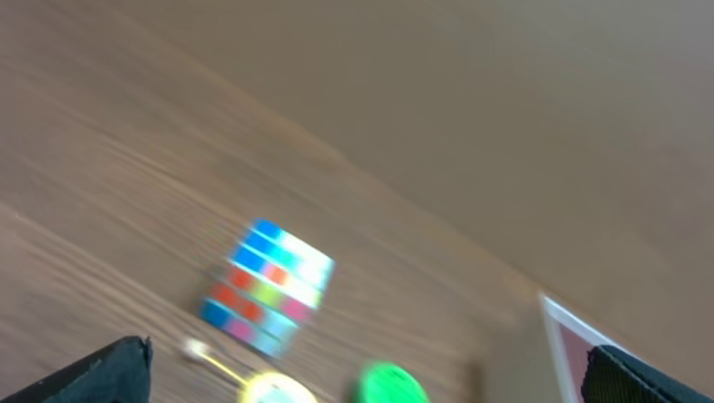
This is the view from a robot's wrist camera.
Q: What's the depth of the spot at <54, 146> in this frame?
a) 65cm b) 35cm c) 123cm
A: b
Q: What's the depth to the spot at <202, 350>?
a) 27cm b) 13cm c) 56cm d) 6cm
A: a
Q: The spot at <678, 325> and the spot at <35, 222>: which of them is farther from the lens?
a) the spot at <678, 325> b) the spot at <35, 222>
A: a
